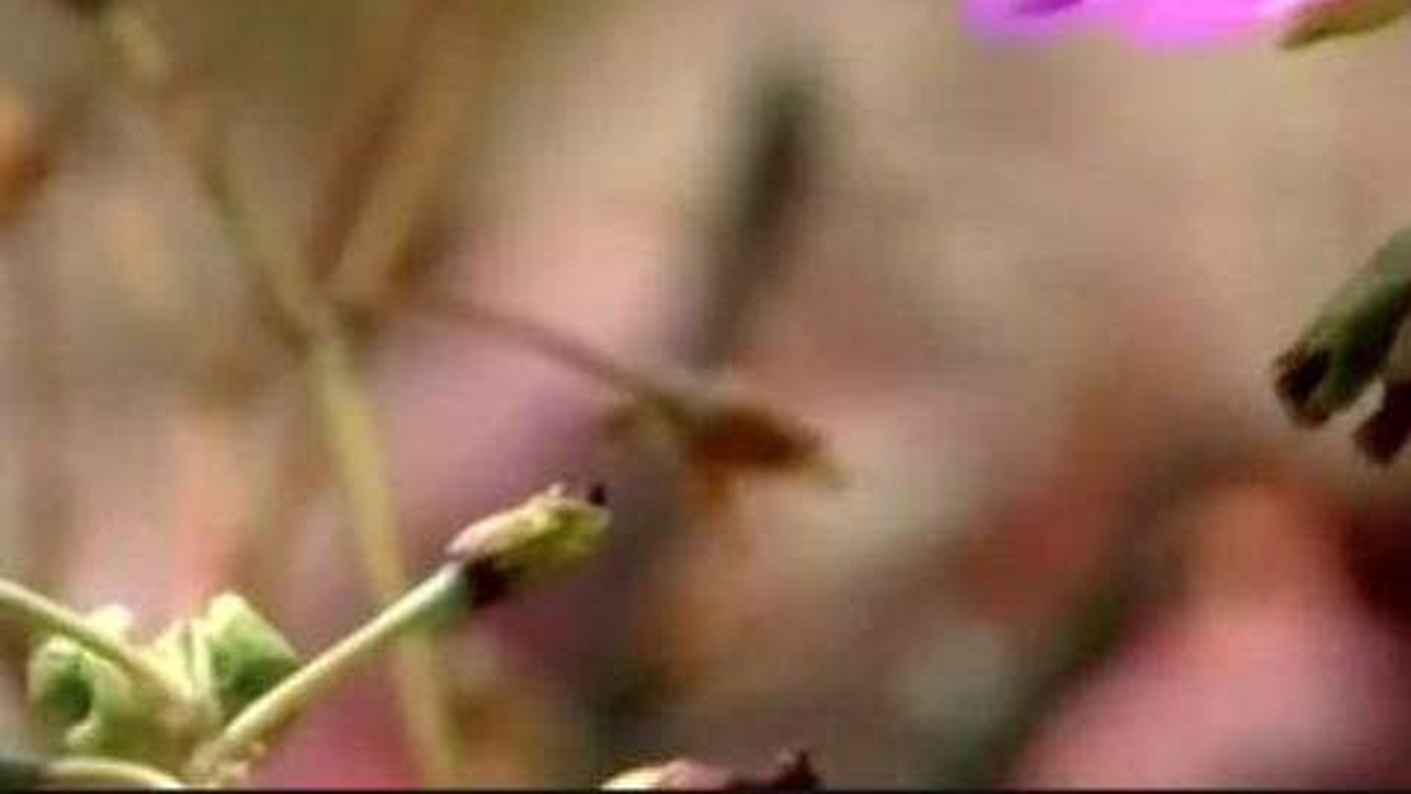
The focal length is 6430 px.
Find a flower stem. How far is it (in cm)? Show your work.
Pixel: (311, 349)
Edge pixels: (119, 1), (459, 768)
Size in the image = √((459 - 119)² + (768 - 1)²) = 839 px
Physical size ≈ 3.2 cm
Depth = focal length × physical size / size in the image = 6430 × 3.2 / 839 = 24.5 cm
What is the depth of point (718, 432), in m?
0.226
